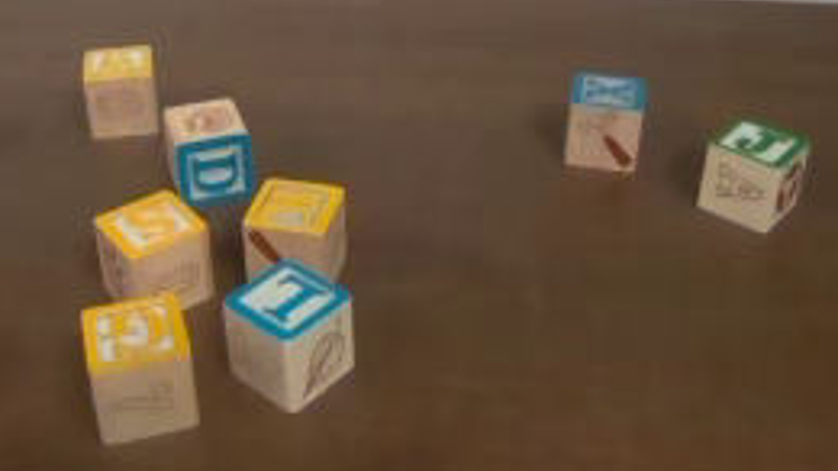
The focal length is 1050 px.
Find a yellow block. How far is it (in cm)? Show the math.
Pixel: (133, 330)
Endpoints: (84, 342), (185, 324)
Apparent span = √((185 − 84)² + (342 − 324)²) = 103 px
True span ≈ 3.1 cm
Distance from the camera = focal length × true span / apparent span = 1050 × 3.1 / 103 = 31.6 cm
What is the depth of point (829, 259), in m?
0.402
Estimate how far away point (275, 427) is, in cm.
32.8
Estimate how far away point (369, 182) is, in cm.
44.9
